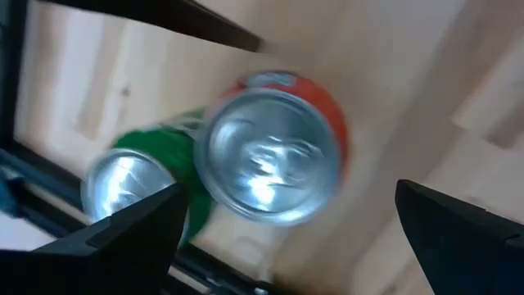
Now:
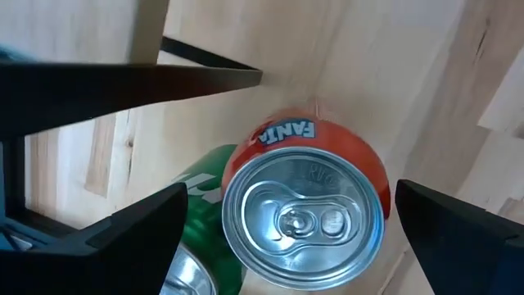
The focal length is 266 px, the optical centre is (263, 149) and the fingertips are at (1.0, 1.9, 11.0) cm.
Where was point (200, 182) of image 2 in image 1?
[186, 122]
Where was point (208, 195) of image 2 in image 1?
[192, 133]
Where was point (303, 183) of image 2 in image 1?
[275, 125]
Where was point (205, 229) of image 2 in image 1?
[184, 158]
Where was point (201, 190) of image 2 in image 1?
[187, 127]
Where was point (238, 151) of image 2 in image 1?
[225, 92]
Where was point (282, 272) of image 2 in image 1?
[244, 206]
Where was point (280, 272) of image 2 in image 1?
[242, 205]
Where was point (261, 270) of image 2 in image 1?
[224, 200]
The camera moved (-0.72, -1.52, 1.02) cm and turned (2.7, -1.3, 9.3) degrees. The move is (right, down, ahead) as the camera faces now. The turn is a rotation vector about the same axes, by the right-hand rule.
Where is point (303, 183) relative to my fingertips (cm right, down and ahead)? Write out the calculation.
Same point in image 1: (275, 125)
Lens distortion: small
Corrected for the turn = (275, 125) rotated by (-2.7, 1.3, -9.3) degrees = (278, 135)
Shift in y = 135 − 183 = -48 px
Pixels from centre = 135 − 149 = -14 px
Depth = (focal length × move down − pixels from centre × move ahead) ÷ shift = (266 × (-1.52) − (-14) × 1.02) ÷ (-48) = (-404.32 − (-14.28)) ÷ (-48) = -390.04 ÷ (-48) = 8.1 cm
Right of the camera = (x − centre x) × depth ÷ focal length = (303 − 263) × 8.1 ÷ 266 = 1.2 cm
Down from the camera = (y − centre y) × depth ÷ focal length = (183 − 149) × 8.1 ÷ 266 = 1.0 cm
Offset = (right, down, depth) − fingertips = (1.2, 1.0, 8.1) − (1.0, 1.9, 11.0) = (0.2, -0.9, -2.9) cm
Would closing now pinch that exact spot? maybe
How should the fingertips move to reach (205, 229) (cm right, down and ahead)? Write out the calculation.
Same point in image 1: (184, 158)
Lens distortion: small
Corrected for the turn = (184, 158) rotated by (-2.7, 1.3, -9.3) degrees = (194, 183)
Shift in y = 183 − 229 = -46 px
Pixels from centre = 183 − 149 = 34 px
Depth = (focal length × move down − pixels from centre × move ahead) ÷ shift = (266 × (-1.52) − 34 × 1.02) ÷ (-46) = (-404.32 − 34.68) ÷ (-46) = -439 ÷ (-46) = 9.5 cm
Right of the camera = (x − centre x) × depth ÷ focal length = (205 − 263) × 9.5 ÷ 266 = -2.1 cm
Down from the camera = (y − centre y) × depth ÷ focal length = (229 − 149) × 9.5 ÷ 266 = 2.9 cm
Offset = (right, down, depth) − fingertips = (-2.1, 2.9, 9.5) − (1.0, 1.9, 11.0) = (-3.1, 1.0, -1.5) cm
Would closing now pinch that exact spot? maybe
